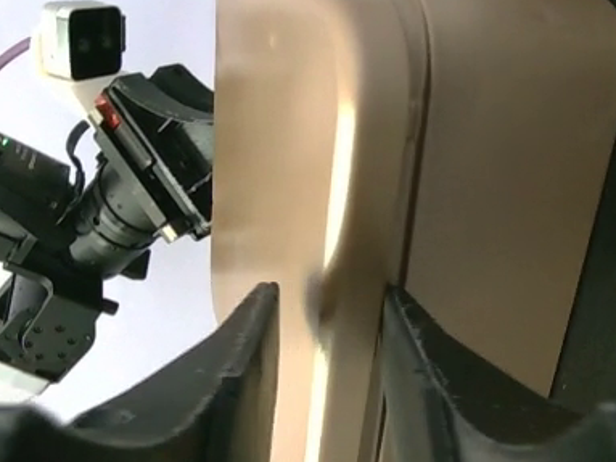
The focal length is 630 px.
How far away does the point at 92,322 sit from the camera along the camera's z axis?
1.441 ft

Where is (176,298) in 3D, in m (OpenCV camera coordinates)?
(-0.186, 0.095, 0.909)

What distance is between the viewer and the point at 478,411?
0.073 metres

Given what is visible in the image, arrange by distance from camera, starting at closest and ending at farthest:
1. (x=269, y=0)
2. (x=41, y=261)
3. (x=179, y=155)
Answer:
(x=269, y=0), (x=179, y=155), (x=41, y=261)

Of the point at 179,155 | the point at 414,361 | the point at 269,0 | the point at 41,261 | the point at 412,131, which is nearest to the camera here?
the point at 414,361

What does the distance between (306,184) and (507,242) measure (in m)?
0.050

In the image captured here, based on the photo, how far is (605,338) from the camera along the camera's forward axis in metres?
0.157

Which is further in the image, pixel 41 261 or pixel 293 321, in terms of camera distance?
pixel 41 261

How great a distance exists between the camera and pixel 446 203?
13.8 cm

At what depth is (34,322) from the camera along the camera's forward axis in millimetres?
427

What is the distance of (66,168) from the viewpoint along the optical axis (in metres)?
0.408

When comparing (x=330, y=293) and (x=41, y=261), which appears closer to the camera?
(x=330, y=293)

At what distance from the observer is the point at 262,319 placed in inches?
4.58

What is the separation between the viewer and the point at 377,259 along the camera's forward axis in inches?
5.23

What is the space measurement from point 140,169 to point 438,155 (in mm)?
265

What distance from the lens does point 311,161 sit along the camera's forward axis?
0.476 ft

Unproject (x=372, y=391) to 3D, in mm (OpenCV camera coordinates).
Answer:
(15, 38, 150)

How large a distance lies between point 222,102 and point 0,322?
0.274 m

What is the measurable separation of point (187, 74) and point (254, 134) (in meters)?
0.202

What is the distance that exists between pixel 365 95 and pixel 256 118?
9.6 centimetres

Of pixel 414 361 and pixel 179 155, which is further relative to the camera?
pixel 179 155

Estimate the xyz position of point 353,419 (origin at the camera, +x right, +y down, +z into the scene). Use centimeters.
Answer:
(1.1, 4.5, 15.2)

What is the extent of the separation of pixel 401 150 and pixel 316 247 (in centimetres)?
3.1
